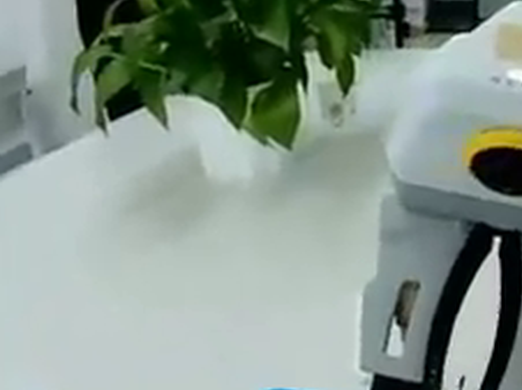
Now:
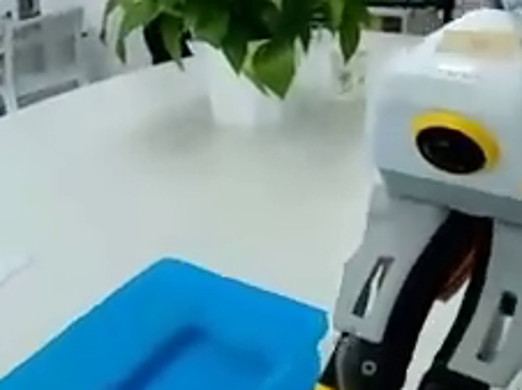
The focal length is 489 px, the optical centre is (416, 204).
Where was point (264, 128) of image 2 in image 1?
[264, 181]
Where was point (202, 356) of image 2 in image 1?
out of view
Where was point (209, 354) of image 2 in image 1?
out of view
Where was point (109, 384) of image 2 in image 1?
out of view
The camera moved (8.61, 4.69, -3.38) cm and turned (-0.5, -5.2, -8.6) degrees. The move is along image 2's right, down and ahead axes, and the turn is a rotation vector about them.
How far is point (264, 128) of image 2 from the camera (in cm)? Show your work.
In image 1: (264, 181)
Lens distortion: too large to triangulate
Depth by eye ≈ 67.1 cm
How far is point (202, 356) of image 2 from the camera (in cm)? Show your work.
In image 1: out of view, so can't triangulate
Depth by eye ≈ 26.9 cm
